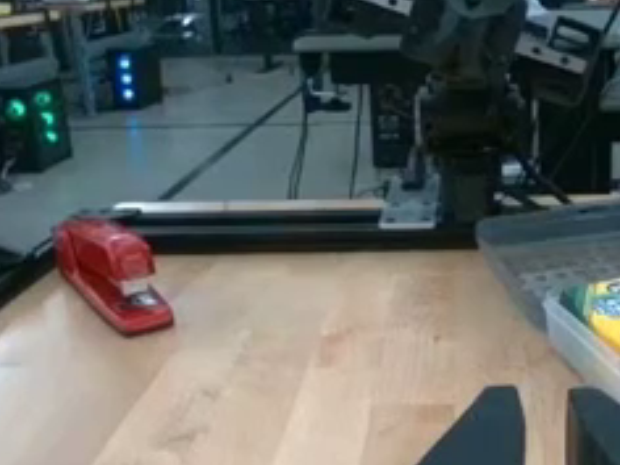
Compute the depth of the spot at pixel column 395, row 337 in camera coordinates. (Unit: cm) 57.6
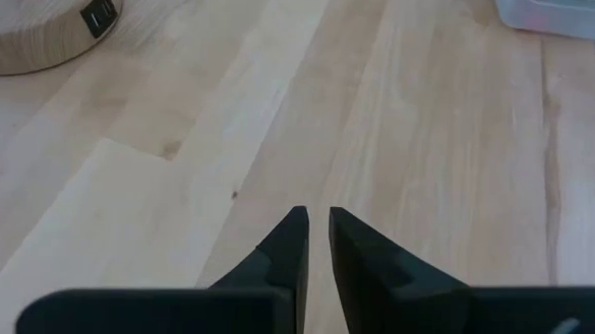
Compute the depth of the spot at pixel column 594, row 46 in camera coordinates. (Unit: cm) 29.6
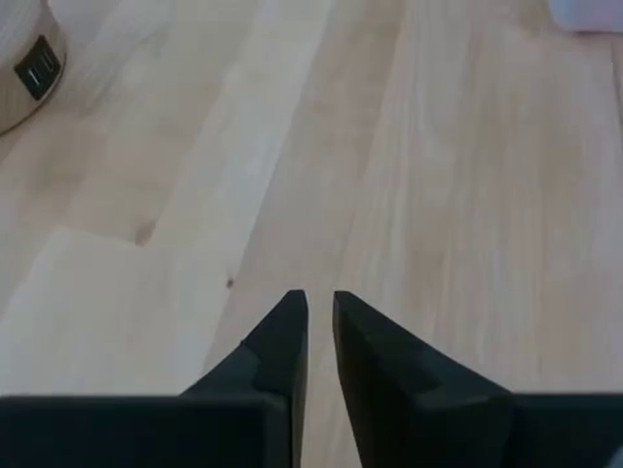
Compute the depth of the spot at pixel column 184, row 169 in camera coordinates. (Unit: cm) 22.0
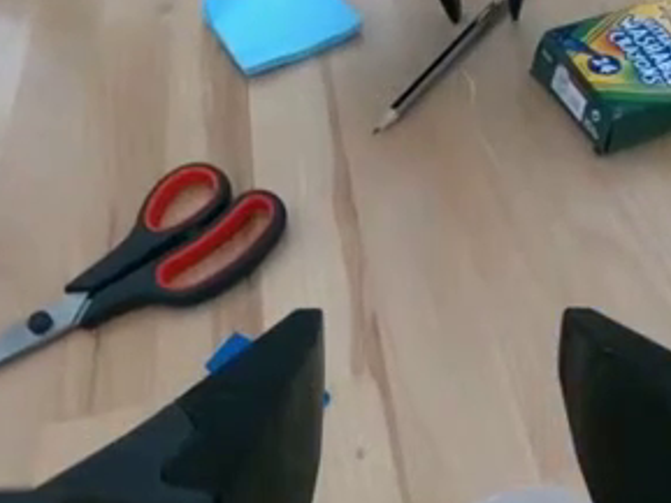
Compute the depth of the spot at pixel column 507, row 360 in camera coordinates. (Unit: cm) 29.4
